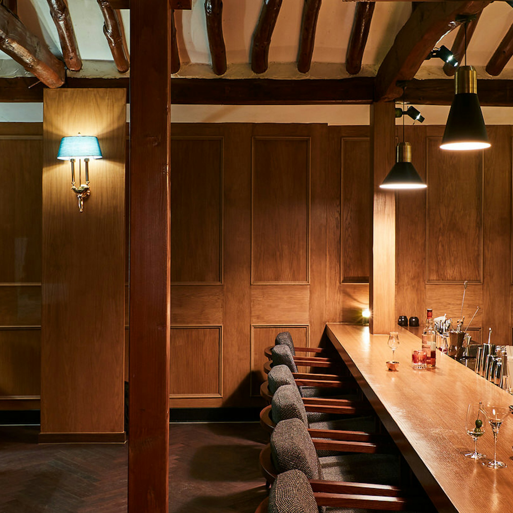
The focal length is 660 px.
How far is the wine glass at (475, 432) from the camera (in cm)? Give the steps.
Endpoints: (478, 403), (477, 459)
Actual span ≈ 21.8 cm
Apparent span = √((478 - 477)² + (459 - 403)²) = 56 px
Depth = focal length × actual span / apparent span = 660 × 21.8 / 56 = 256.9 cm
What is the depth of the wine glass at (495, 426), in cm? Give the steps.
Endpoints: (495, 406), (495, 468)
Actual span ≈ 23.3 cm
Apparent span = 468 - 406 = 62 px
Depth = focal length × actual span / apparent span = 660 × 23.3 / 62 = 248.0 cm
